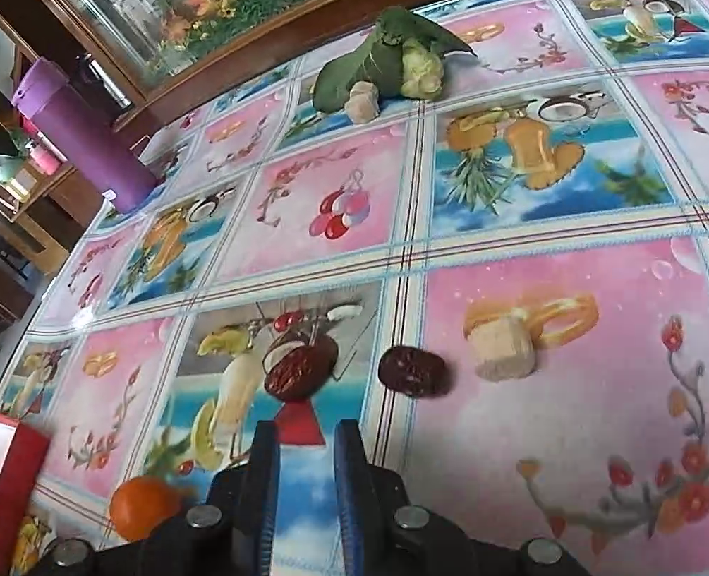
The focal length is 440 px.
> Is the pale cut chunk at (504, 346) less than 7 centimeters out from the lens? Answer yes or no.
no
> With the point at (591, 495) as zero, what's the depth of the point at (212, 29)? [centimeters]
about 99.3 centimeters
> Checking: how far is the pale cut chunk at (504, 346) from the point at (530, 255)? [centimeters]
about 5.8 centimeters
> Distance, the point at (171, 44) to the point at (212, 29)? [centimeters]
about 17.4 centimeters
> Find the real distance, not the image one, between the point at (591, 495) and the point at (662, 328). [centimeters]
about 6.5 centimeters
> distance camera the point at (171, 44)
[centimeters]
about 116.1 centimeters
